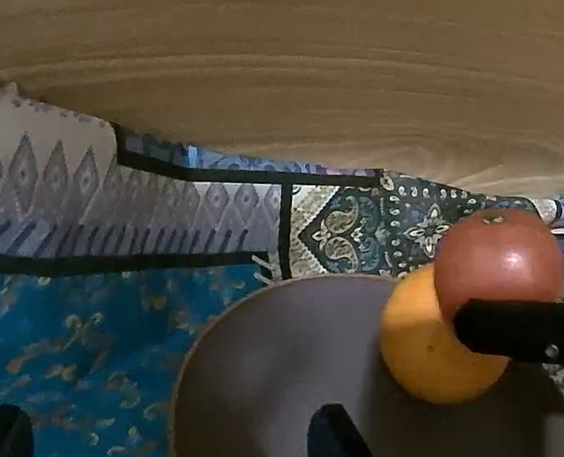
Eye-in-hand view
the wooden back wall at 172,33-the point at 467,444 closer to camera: the point at 467,444
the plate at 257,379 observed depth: 0.221 m
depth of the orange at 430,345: 0.202 m
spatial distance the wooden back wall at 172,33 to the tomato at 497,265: 0.194 m
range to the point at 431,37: 0.307 m
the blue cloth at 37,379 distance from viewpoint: 0.197 m
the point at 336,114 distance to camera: 0.316 m
